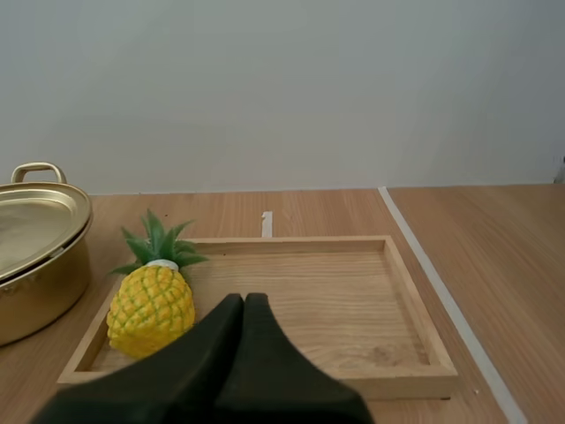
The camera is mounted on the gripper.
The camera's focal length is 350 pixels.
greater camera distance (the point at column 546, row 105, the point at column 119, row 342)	the point at column 546, row 105
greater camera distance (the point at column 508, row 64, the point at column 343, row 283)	the point at column 508, row 64
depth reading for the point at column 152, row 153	0.461 m
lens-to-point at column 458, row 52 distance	0.404 m
